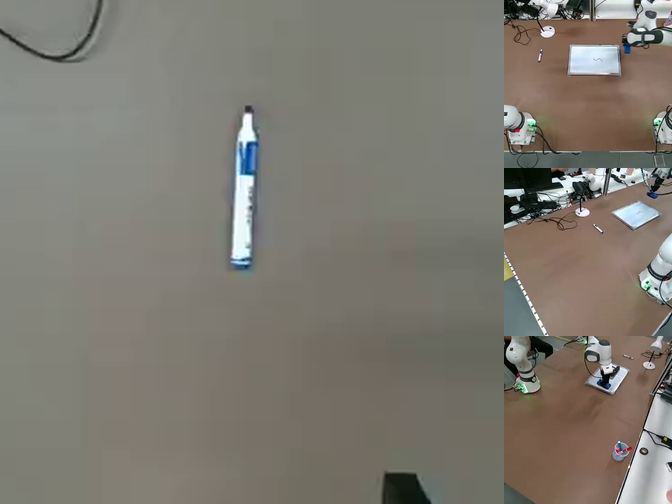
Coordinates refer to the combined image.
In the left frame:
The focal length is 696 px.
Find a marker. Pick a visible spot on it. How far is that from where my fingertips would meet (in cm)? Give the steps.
Where the fingertips would meet: pixel (182, 483), depth ~ 15.6 cm
Marker: pixel (243, 188), depth ~ 58.8 cm
Ahead = object depth - fingertip depth = 58.8 - 15.6 = 43.2 cm
Right of the fingertips ~ 2.9 cm
Down from the fingertips ~ -11.0 cm
Distance = sqrt(ahead**2 + right**2 + down**2) = sqrt(43.2**2 + 2.9**2 + (-11.0)**2) = 44.7 cm
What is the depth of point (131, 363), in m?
0.619
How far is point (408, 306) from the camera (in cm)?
59.8
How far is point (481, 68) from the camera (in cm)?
57.0
